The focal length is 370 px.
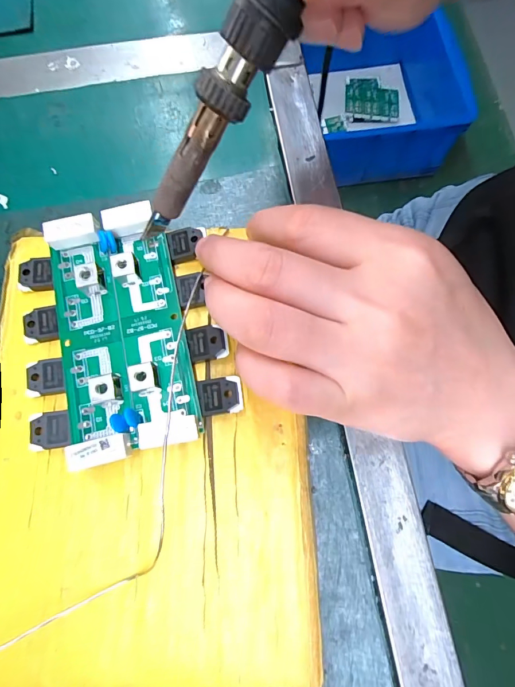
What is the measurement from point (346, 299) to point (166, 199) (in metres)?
0.080

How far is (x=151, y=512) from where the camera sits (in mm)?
150

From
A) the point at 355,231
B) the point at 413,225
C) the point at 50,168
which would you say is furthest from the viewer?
the point at 413,225

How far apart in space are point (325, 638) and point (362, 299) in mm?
141

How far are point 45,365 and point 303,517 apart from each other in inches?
5.05

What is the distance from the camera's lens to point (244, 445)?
15.9 centimetres

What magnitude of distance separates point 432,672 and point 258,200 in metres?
0.227

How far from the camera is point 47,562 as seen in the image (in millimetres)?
149

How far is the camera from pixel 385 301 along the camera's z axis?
0.413ft

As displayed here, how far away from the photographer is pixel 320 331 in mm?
125

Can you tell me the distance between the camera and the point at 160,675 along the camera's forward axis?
14.1 centimetres

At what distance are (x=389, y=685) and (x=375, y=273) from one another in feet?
0.536

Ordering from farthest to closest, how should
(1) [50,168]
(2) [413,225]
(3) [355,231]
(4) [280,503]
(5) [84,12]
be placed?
(2) [413,225] → (5) [84,12] → (1) [50,168] → (4) [280,503] → (3) [355,231]

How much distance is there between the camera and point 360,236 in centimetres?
13.3

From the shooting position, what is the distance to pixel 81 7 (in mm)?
233

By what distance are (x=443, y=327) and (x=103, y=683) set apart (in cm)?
18.5

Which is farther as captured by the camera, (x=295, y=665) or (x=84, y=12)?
(x=84, y=12)

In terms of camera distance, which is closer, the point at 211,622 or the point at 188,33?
the point at 211,622

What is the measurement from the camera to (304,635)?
142 millimetres

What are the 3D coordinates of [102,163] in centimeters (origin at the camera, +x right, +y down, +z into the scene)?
(-9.0, -10.4, 21.4)

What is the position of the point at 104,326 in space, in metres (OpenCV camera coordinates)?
(-0.068, -0.007, 0.164)

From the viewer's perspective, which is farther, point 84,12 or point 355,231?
point 84,12

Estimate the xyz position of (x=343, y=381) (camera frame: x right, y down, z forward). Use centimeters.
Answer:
(3.1, 1.3, 13.1)
